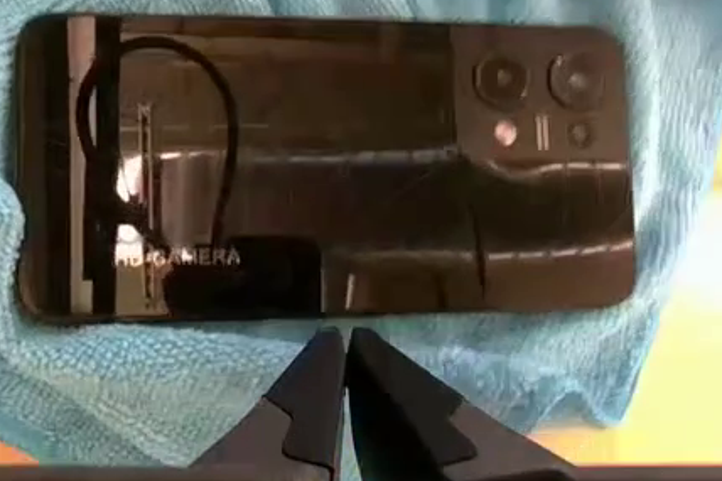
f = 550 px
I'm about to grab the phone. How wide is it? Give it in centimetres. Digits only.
7.2
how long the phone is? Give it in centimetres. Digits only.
14.9
